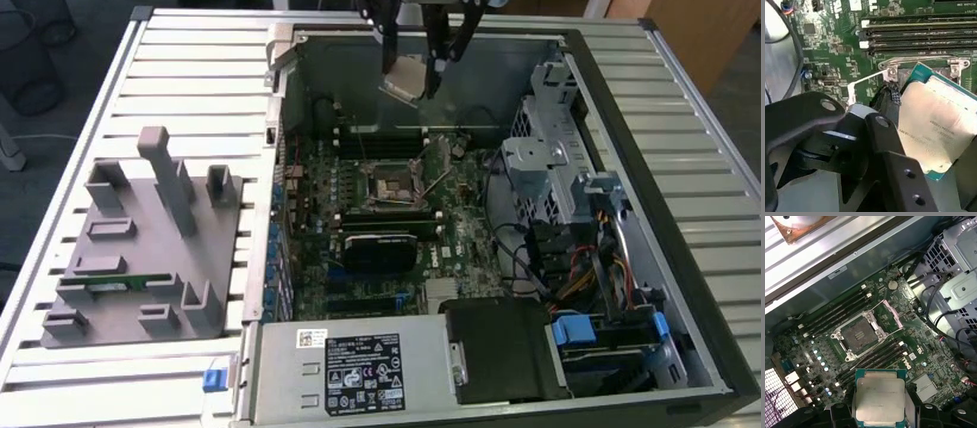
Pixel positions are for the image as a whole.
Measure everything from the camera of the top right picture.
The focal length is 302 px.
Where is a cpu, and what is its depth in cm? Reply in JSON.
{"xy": [938, 123], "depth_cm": 15.3}
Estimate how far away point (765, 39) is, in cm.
34.4
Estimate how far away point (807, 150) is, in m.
0.104
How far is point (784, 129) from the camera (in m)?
0.087
